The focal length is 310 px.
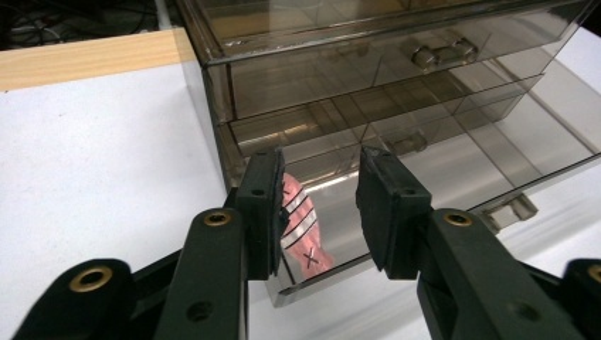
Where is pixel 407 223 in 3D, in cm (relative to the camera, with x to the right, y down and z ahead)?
(2.8, 1.4, 8.0)

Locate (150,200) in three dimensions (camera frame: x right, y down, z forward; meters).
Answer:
(-0.091, 0.019, 0.188)

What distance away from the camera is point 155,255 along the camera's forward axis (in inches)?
6.60

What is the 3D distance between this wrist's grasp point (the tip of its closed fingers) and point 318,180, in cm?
9.3

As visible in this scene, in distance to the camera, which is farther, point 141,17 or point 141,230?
point 141,17

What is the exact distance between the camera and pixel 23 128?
0.215 m

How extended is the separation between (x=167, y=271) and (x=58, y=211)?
0.158 meters

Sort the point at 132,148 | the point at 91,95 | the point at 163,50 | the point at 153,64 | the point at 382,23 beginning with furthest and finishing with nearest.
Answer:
the point at 163,50
the point at 153,64
the point at 91,95
the point at 132,148
the point at 382,23

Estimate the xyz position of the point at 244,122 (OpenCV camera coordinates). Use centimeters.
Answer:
(-2.4, -2.1, 13.8)

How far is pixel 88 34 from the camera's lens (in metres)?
1.416

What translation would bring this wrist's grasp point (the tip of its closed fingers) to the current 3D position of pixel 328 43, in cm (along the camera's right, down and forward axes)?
(0.1, -5.8, 1.2)

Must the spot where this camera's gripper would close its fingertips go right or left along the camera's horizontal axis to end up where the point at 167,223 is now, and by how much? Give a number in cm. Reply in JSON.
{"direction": "left", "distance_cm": 8.8}

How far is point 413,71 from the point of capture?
0.160 m

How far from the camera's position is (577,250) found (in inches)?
7.54

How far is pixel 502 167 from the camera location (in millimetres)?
228

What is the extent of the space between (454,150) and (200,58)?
0.200m

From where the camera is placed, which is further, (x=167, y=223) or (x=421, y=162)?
(x=421, y=162)

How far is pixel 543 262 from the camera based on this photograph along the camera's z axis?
0.604ft

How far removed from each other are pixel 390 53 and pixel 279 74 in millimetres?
56

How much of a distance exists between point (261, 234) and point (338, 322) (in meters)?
0.101

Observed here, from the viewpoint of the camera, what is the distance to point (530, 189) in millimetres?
147

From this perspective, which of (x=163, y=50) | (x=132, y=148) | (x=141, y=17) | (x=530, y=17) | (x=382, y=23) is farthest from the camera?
(x=141, y=17)

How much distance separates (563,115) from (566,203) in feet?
0.203

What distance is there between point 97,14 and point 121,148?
169.8 centimetres

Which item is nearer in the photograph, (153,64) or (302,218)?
(302,218)

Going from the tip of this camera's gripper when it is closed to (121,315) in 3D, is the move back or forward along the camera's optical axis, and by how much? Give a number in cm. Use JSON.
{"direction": "back", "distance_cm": 5.7}

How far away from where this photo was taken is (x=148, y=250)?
0.556 ft
